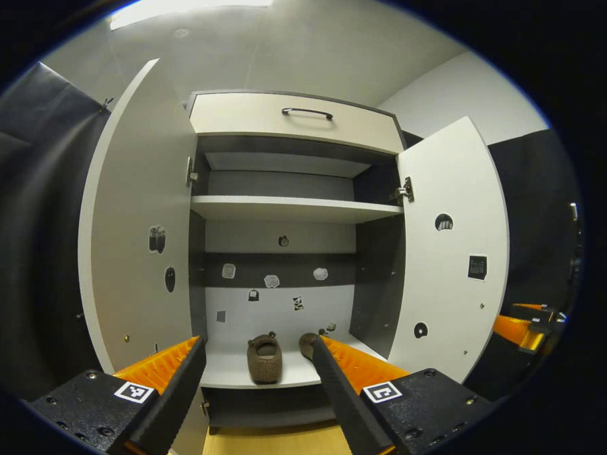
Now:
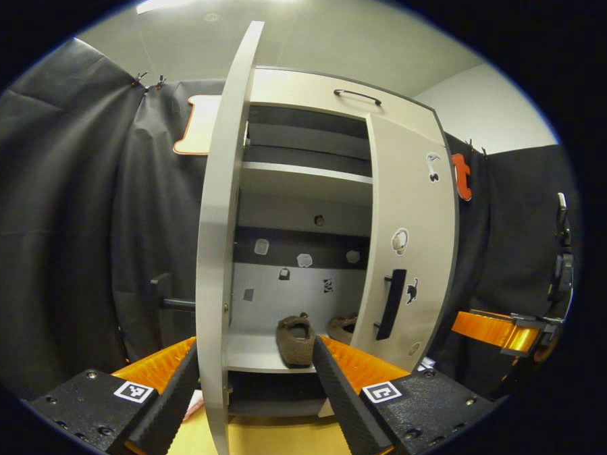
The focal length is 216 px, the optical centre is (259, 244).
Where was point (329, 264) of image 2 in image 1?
[298, 283]
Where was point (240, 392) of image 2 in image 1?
[217, 406]
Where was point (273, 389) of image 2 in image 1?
[248, 403]
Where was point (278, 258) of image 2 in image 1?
[246, 280]
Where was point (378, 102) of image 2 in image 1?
[329, 116]
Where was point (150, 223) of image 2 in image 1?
hidden
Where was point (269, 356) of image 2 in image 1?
[239, 373]
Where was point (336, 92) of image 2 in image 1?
[284, 111]
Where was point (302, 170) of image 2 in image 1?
[249, 199]
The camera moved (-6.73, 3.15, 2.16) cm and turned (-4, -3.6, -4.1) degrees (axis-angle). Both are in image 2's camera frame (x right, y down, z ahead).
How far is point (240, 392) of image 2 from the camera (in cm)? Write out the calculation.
Same point in image 1: (217, 406)
Lens distortion: too large to triangulate
Estimated depth ≈ 45.0 cm
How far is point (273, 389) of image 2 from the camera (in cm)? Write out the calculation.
Same point in image 1: (248, 403)
Lens distortion: too large to triangulate
Estimated depth ≈ 47.4 cm
